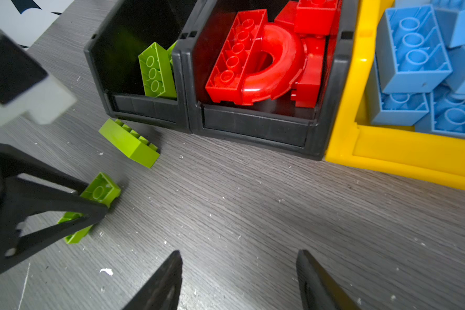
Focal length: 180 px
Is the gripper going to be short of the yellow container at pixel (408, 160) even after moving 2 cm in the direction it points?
yep
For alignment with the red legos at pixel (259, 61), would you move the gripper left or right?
right
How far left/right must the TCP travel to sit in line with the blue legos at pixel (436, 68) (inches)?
5.4 in to the right
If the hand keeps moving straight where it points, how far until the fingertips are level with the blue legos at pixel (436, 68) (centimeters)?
7.2 cm
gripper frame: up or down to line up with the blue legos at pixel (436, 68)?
up
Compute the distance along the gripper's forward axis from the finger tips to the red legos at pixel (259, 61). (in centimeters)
13.2 cm
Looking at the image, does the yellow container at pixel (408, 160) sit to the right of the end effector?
yep
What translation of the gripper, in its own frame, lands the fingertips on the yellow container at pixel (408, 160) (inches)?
4.3 in to the right, 1.4 in up, 1.5 in forward
